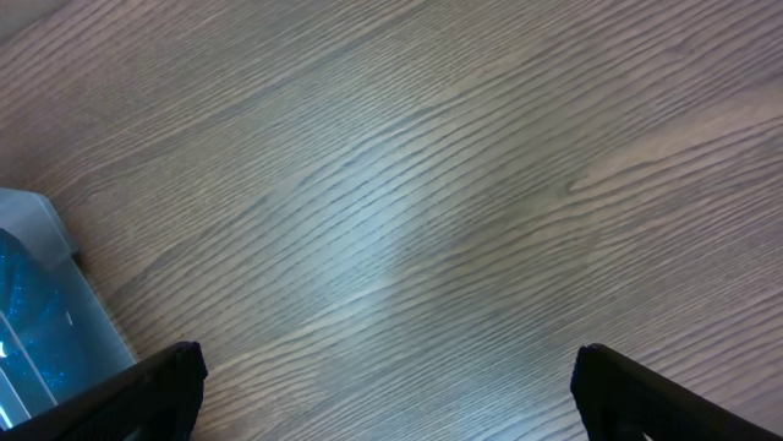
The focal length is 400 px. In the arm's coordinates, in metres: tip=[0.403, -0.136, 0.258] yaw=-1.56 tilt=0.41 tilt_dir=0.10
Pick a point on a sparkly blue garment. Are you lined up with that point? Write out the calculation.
Sparkly blue garment: pixel (33, 305)
Going straight down, the gripper lands at: (401, 251)
Gap right in the image ≈ -0.297 m
Gap up in the image ≈ -0.042 m
Image right, in the arm's axes = (cos(yaw), sin(yaw)) = (cos(-1.56), sin(-1.56)) = (0.011, -1.000)
Image up, in the arm's axes = (-sin(yaw), cos(yaw)) = (1.000, 0.011)
Move = gap right * image right + gap up * image up = -0.297 * (0.011, -1.000) + (-0.042) * (1.000, 0.011) = (-0.045, 0.297) m
Goal = tip + move = (0.403, -0.136) + (-0.045, 0.297) = (0.358, 0.161) m
Length of the move = sqrt((-0.045)^2 + 0.297^2) = 0.300 m
Lined up (within 0.02 m)? 0.300 >= 0.02, so no
